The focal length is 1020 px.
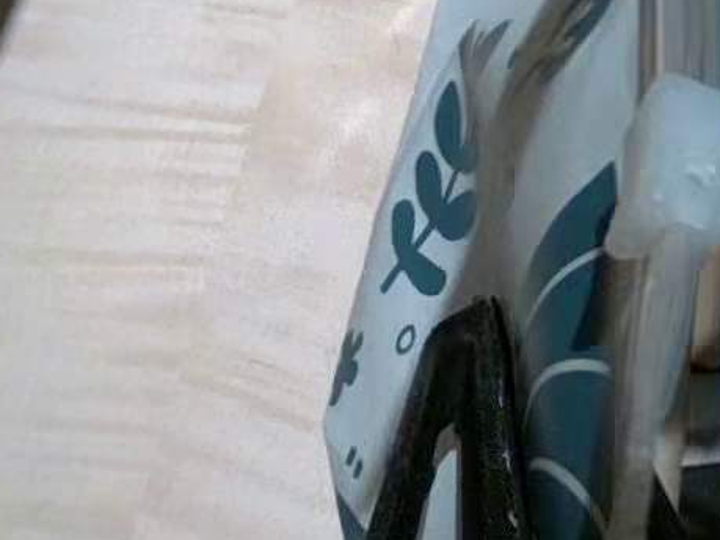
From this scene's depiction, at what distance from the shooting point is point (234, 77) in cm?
29.5

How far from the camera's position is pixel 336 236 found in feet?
0.895

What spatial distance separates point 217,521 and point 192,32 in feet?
0.467

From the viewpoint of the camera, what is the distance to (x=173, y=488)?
0.782 ft

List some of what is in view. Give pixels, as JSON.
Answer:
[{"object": "bag", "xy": [541, 200]}]

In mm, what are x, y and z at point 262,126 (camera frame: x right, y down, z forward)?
(-26, -38, 287)

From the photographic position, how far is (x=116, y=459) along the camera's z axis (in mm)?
242

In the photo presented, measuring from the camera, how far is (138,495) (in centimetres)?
23.7

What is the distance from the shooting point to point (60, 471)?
0.241 meters

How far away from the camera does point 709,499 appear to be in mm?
740

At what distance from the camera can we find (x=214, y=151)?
0.283m

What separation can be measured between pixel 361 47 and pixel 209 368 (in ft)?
0.345

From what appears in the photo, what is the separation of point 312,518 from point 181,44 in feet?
0.466

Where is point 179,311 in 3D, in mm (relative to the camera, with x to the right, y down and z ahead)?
(-44, 11, 260)
